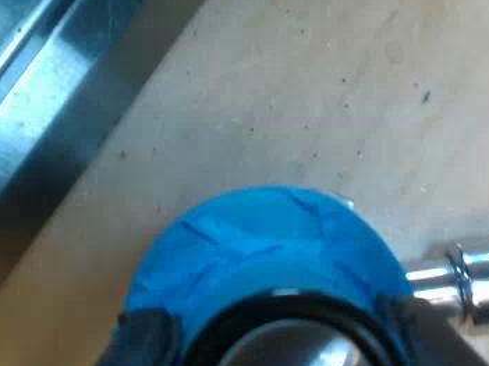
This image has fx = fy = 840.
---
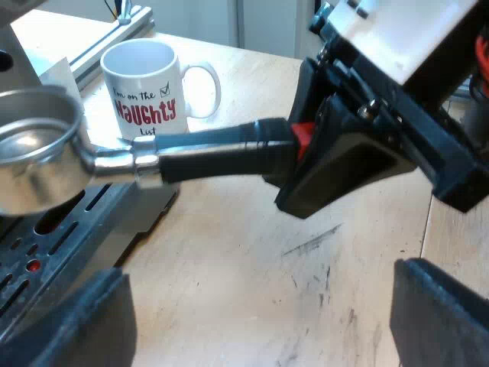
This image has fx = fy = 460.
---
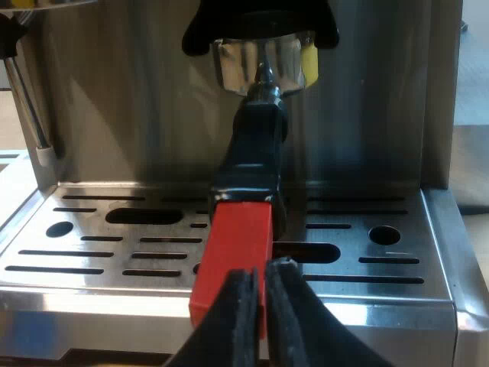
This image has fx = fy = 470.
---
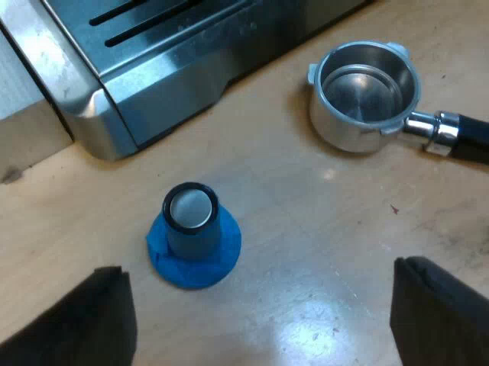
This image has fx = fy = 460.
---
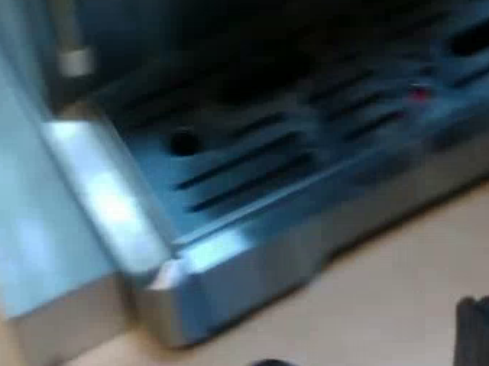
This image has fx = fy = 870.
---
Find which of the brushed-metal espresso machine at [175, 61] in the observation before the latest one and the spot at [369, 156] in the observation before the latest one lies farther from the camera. The spot at [369, 156] in the observation before the latest one.
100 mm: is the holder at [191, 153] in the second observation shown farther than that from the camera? Yep.
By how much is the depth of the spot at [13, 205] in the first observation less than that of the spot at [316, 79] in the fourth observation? 70 mm.
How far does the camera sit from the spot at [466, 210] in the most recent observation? 456 mm.
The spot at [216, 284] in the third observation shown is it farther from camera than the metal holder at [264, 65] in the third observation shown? Nope.
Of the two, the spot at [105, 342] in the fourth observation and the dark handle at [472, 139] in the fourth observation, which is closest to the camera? The spot at [105, 342] in the fourth observation.
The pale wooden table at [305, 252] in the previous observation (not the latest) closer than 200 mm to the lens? Nope.
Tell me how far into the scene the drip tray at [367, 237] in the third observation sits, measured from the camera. 293 mm.
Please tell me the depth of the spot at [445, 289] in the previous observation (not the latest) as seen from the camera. 96 mm.
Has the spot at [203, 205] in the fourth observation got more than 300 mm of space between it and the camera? Nope.
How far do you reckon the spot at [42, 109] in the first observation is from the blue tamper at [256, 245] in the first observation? 76 mm.
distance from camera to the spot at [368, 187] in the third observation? 339 mm.
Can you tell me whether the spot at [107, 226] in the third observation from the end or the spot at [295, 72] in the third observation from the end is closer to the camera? The spot at [295, 72] in the third observation from the end.
